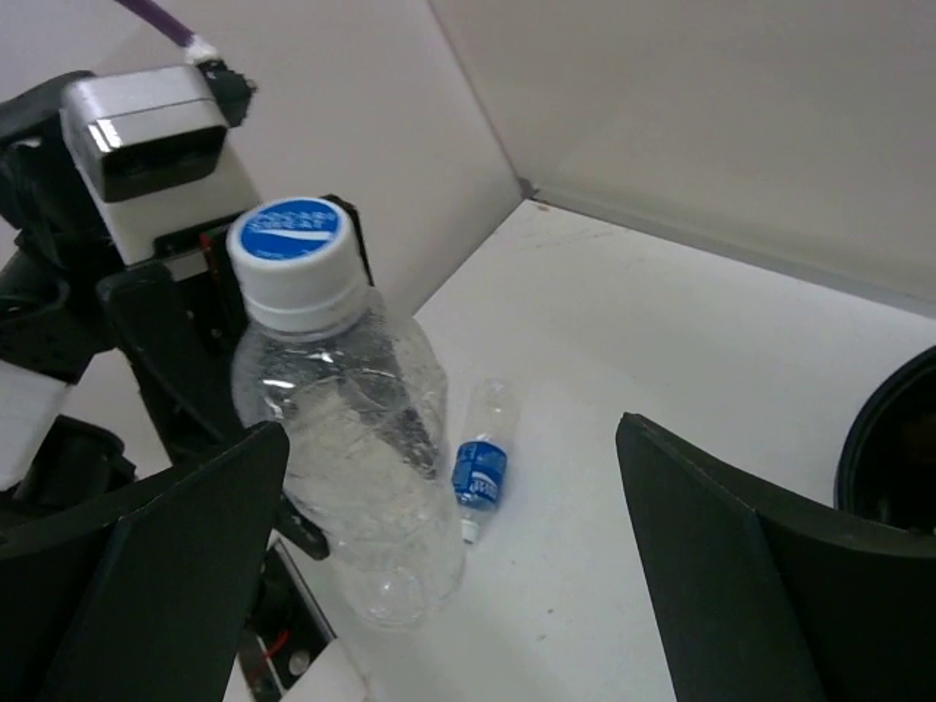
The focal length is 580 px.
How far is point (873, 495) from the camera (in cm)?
34.3
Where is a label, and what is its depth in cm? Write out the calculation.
Position in the image: (478, 459)
Opposite edges: (473, 501), (485, 442)
Size in the image = sqrt((485 - 473)^2 + (501 - 442)^2) = 60 px
Actual size ≈ 7.1 cm
Distance = focal length * actual size / size in the image = 580 * 7.1 / 60 = 68.6 cm
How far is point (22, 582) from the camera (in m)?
0.06
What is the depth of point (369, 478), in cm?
18.3
